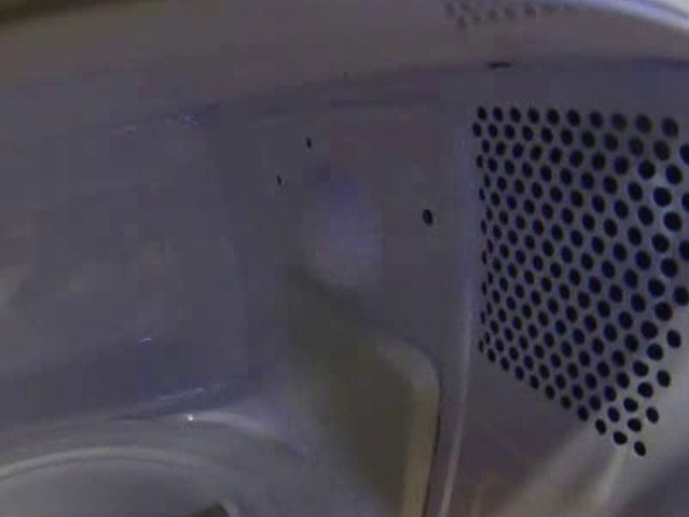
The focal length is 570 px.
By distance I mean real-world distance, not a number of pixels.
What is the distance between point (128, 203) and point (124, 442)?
138 millimetres

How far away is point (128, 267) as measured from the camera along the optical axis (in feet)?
0.865

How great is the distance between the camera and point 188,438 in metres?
0.248

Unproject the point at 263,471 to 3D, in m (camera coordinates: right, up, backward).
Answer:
(-0.032, -0.107, -0.229)

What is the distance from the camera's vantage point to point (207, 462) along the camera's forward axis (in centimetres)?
23.3

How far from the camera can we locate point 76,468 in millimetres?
223

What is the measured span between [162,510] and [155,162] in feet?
0.622

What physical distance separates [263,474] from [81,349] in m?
0.124

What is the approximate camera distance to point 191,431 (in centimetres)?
25.5

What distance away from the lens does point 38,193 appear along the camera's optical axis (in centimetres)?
23.8

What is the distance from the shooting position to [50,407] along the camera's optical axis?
25.7cm

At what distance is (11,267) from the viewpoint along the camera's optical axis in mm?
237

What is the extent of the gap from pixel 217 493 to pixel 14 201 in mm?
187

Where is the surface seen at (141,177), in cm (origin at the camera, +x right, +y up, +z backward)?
(-9.8, 4.8, -26.0)

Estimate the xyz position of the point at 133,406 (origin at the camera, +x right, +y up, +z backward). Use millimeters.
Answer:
(-114, -92, -275)

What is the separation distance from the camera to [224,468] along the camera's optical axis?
231mm
